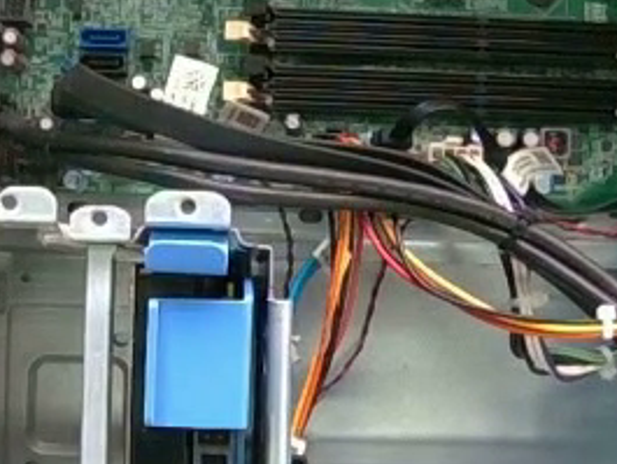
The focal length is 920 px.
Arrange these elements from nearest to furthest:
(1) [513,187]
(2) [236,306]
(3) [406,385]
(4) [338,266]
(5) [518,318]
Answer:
(2) [236,306]
(5) [518,318]
(4) [338,266]
(1) [513,187]
(3) [406,385]

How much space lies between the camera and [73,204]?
1.089 ft

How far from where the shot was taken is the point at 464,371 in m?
0.351

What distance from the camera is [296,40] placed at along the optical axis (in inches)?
12.82

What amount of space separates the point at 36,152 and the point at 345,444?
15.4cm

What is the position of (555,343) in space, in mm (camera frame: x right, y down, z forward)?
(86, 39, 324)

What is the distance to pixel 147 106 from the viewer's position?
261mm

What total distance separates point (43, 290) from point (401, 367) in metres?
0.137

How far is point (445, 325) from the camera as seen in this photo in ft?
1.151

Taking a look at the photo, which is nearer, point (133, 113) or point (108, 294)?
point (108, 294)

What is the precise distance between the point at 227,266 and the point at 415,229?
173 mm

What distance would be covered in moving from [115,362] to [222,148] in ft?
0.285

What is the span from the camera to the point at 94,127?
1.027 ft

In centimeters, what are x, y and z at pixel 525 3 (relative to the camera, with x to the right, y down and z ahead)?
(7.9, -8.3, 34.0)

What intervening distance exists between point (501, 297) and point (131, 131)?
156 millimetres

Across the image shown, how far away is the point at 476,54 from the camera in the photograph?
0.333m

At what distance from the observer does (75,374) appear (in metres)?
0.335

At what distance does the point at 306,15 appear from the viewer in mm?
327

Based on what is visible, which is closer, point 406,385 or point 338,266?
point 338,266

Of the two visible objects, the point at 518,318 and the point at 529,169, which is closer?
the point at 518,318

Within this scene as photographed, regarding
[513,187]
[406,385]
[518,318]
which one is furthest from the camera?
[406,385]

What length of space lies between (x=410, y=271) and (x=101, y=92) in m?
0.103

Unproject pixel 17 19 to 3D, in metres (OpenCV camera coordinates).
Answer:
(-0.101, -0.073, 0.318)
